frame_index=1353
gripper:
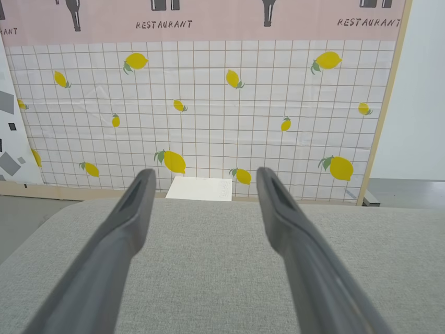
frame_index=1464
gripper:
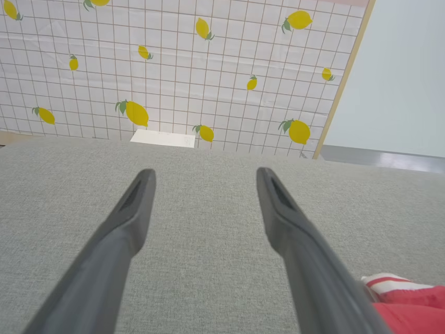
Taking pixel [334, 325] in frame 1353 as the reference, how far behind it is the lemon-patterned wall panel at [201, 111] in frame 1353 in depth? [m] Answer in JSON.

{"value_m": 0.796}

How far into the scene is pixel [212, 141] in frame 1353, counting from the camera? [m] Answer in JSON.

{"value_m": 0.900}

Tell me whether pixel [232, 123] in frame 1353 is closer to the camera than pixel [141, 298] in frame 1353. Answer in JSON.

{"value": false}

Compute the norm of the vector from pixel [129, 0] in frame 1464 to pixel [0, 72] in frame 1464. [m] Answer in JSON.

{"value_m": 0.532}

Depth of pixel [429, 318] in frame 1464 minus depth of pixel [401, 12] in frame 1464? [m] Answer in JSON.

{"value_m": -0.738}

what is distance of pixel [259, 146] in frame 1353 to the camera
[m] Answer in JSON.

{"value_m": 0.904}

